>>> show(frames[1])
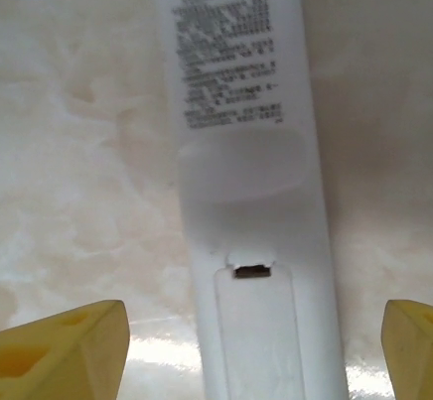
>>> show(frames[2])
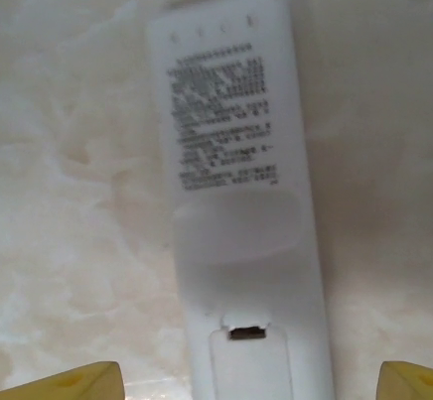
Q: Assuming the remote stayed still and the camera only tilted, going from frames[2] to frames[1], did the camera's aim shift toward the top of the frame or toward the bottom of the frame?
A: Toward the bottom of the frame
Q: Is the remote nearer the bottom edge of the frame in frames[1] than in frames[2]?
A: No
